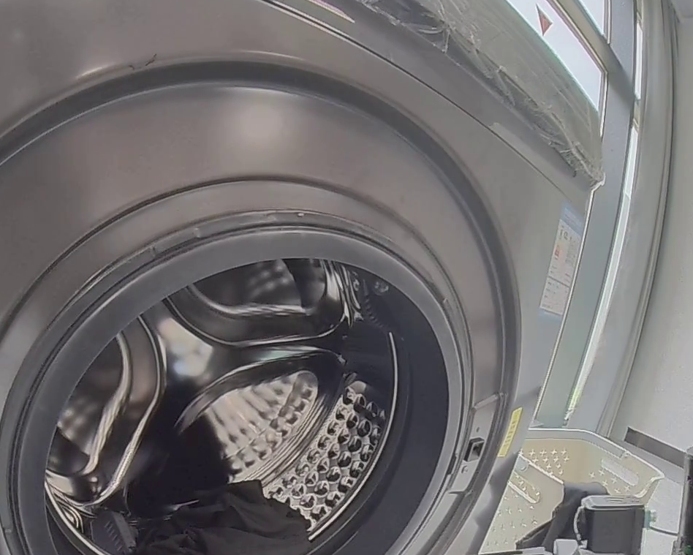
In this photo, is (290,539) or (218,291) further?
(218,291)

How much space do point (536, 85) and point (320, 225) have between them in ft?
0.712

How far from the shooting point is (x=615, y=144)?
5.862 ft

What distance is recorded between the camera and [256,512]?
1.000ft

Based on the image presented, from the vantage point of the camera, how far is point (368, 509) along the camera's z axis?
320mm

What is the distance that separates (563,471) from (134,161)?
1.046m

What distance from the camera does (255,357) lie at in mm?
487

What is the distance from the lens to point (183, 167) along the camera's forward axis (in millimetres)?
158

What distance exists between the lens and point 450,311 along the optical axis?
0.865 ft

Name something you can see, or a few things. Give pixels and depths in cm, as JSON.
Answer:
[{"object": "washing machine", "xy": [120, 165], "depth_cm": 14.1}, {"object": "dark clothes", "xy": [200, 544], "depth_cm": 26.9}]

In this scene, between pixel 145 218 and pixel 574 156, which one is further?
pixel 574 156

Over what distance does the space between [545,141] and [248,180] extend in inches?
9.52

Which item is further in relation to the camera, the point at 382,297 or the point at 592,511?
the point at 382,297

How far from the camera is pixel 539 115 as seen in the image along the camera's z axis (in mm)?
276

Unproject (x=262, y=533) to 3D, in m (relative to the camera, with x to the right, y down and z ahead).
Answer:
(-0.079, 0.232, 0.292)

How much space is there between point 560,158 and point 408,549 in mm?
383

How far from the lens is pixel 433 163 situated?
234 millimetres

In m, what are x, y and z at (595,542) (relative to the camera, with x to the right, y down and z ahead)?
(0.148, 0.142, 0.158)
